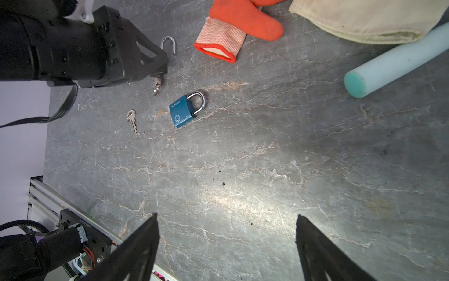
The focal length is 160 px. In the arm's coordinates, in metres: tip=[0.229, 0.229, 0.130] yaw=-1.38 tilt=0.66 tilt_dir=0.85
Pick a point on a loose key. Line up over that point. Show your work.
Loose key: pixel (132, 118)
Going straight down, the gripper lands at: (264, 180)
Offset right in the image ≈ -0.256 m
Offset up in the image ≈ 0.089 m
Image right, in the arm's axes = (cos(yaw), sin(yaw)) = (cos(-1.38), sin(-1.38)) = (0.190, -0.982)
Image up, in the arm's axes = (-sin(yaw), cos(yaw)) = (0.982, 0.190)
Move = offset right × image right + offset up × image up = -0.256 × (0.190, -0.982) + 0.089 × (0.982, 0.190) = (0.039, 0.268) m
Target = tip + move = (0.229, 0.229) + (0.039, 0.268) = (0.268, 0.497) m
Length of the move = √(0.039² + 0.268²) = 0.271 m
Lined up before the move (within 0.02 m)? 0.271 ≥ 0.02, so no
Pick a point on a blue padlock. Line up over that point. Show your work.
Blue padlock: pixel (182, 111)
Going straight down, the gripper lands at: (264, 180)
Offset right in the image ≈ -0.120 m
Offset up in the image ≈ 0.089 m
Image right, in the arm's axes = (cos(yaw), sin(yaw)) = (cos(-1.38), sin(-1.38)) = (0.190, -0.982)
Image up, in the arm's axes = (-sin(yaw), cos(yaw)) = (0.982, 0.190)
Move = offset right × image right + offset up × image up = -0.120 × (0.190, -0.982) + 0.089 × (0.982, 0.190) = (0.065, 0.135) m
Target = tip + move = (0.229, 0.229) + (0.065, 0.135) = (0.294, 0.364) m
Length of the move = √(0.065² + 0.135²) = 0.150 m
Lined up before the move (within 0.02 m)? 0.150 ≥ 0.02, so no
